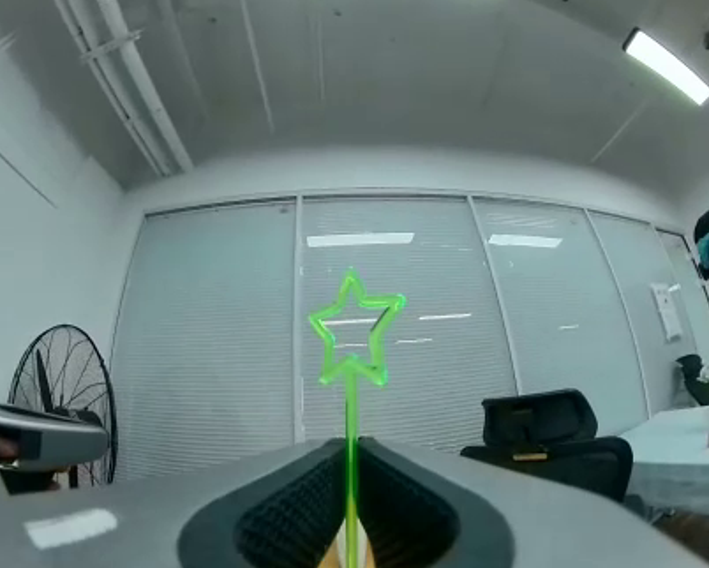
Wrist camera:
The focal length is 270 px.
Please report the distance between the lens and point 133,314.
A: 0.52 m
B: 1.27 m
C: 1.97 m
D: 0.81 m
Answer: B
How much depth separates point 265,429 from point 196,127?
A: 0.39 m
B: 0.83 m
C: 1.78 m
D: 3.79 m
Answer: B
What's the z-distance of point 327,108 from the camera?
A: 3.38 m
B: 2.03 m
Answer: B
How far does the camera sit from point 531,378?
A: 0.74 m
B: 1.22 m
Answer: B
Report the depth value at point 425,163.
A: 3.64 m
B: 1.83 m
C: 7.25 m
Answer: B
what depth is point 258,318 at
A: 1.30 m
B: 0.83 m
Answer: A
